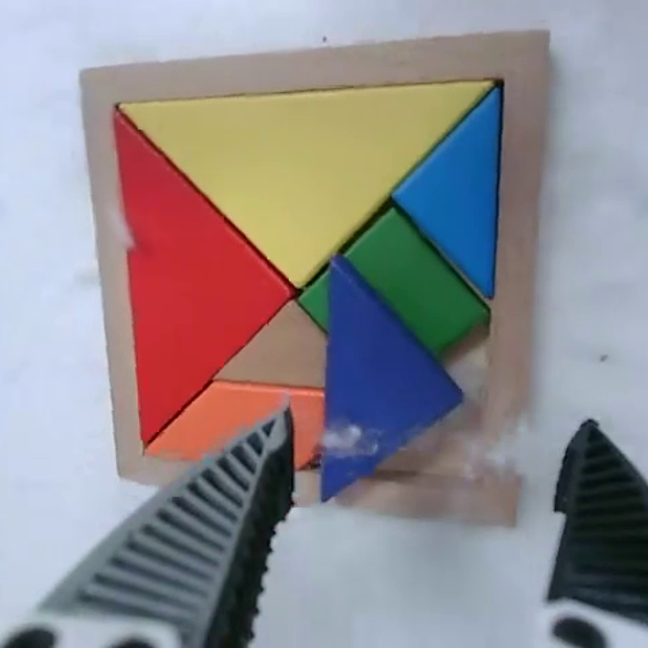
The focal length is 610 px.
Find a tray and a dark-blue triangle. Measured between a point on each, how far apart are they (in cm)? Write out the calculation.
Tray: pixel (305, 62), depth ≈ 15.1 cm
Dark-blue triangle: pixel (381, 371), depth ≈ 15.5 cm
Difference in the image plane ≈ 7.9 cm
Depth difference = 15.5 - 15.1 = 0.4 cm
Total distance = √(difference in the image plane² + depth difference²) = √(7.9² + 0.4²) = 7.9 cm
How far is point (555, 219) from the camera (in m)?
0.148
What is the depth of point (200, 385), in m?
0.178
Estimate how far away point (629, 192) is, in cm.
14.4
